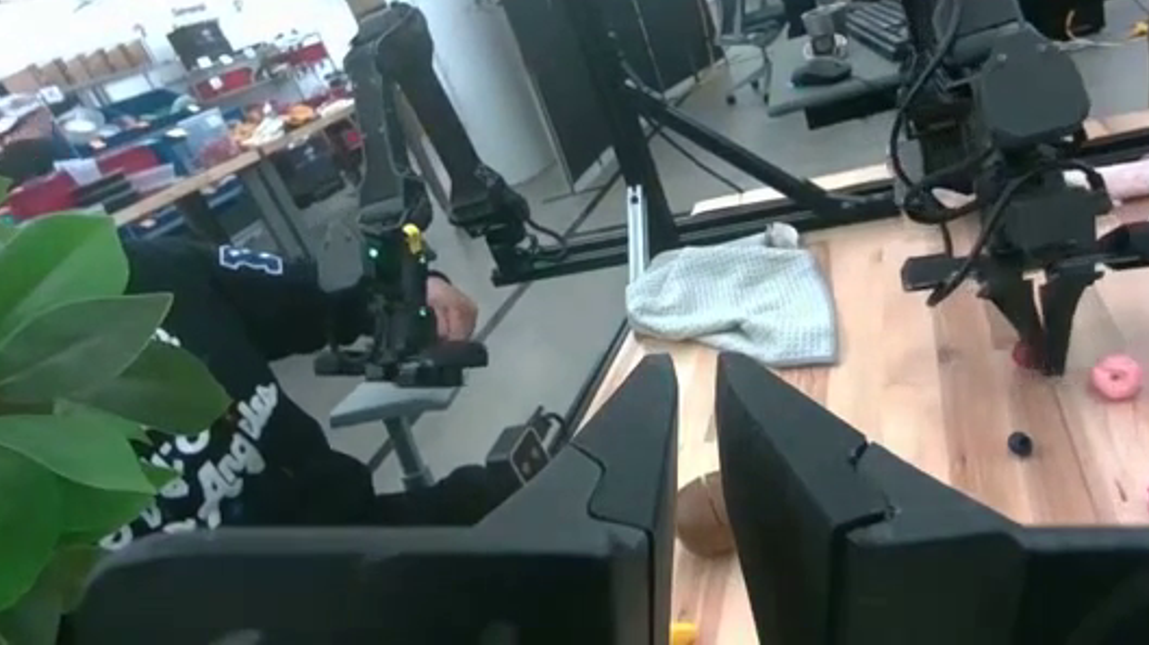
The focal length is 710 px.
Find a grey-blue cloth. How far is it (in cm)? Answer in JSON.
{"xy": [735, 296], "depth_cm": 76.2}
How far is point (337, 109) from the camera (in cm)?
356.5
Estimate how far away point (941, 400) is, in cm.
53.5
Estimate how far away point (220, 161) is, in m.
3.142
